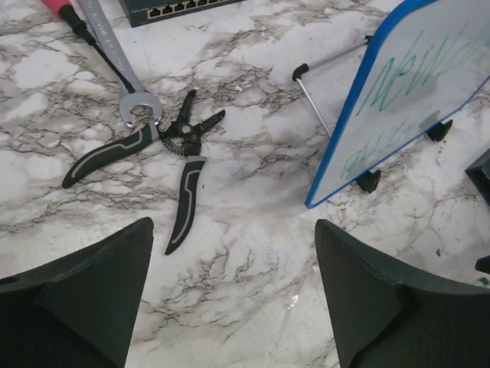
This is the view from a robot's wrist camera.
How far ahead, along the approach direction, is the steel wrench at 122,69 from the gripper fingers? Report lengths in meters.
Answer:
Around 0.213 meters
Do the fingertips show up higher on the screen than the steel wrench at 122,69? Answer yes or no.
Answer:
No
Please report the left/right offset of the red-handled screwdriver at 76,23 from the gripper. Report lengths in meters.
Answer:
0.166 meters left
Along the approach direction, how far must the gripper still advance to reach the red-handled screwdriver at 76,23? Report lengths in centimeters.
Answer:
Around 24.0 centimeters
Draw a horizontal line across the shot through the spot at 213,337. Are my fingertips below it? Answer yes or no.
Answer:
No
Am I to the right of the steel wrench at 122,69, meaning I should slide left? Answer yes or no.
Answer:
Yes
